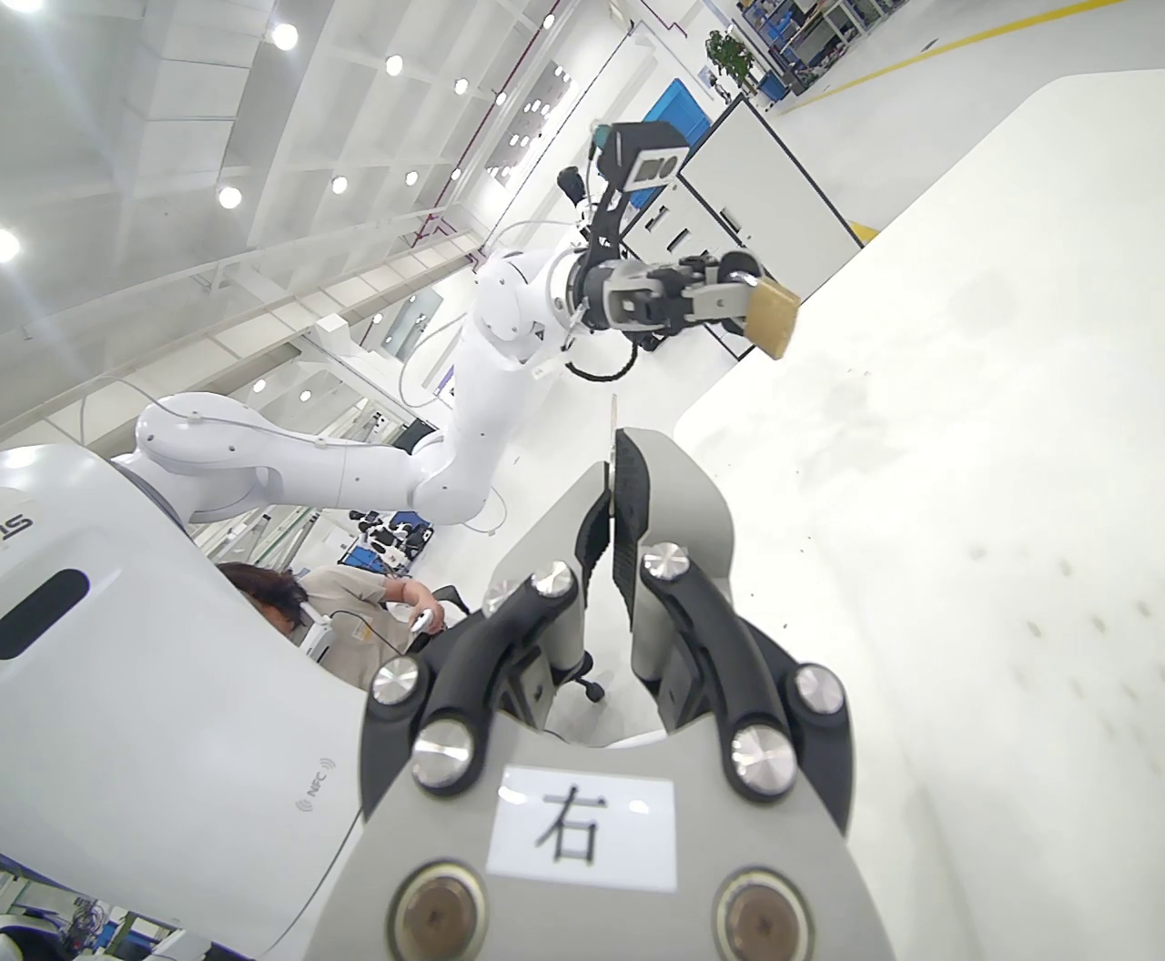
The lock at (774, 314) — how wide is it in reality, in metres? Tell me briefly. A grasp on the lock at (774, 314) requires a jaw opening of about 0.032 m.
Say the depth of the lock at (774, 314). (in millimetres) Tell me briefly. The lock at (774, 314) is at a depth of 266 mm.
